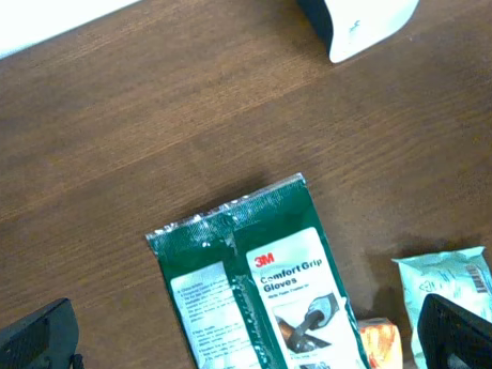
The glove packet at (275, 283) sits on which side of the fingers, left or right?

Right

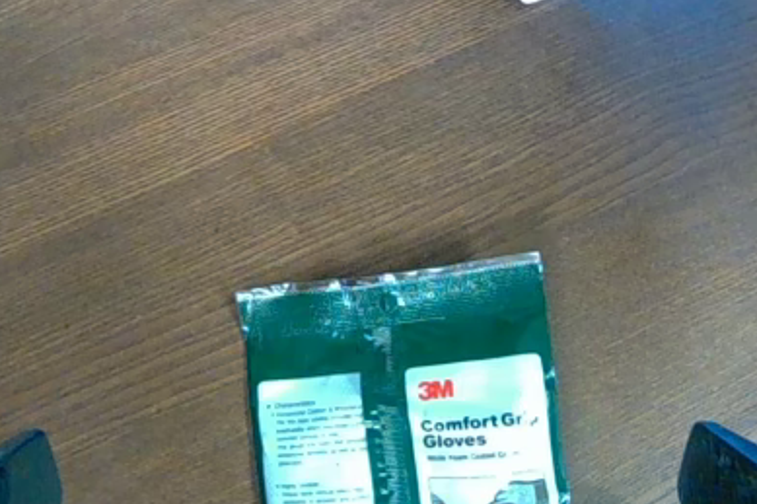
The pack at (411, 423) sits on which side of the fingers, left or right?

Right

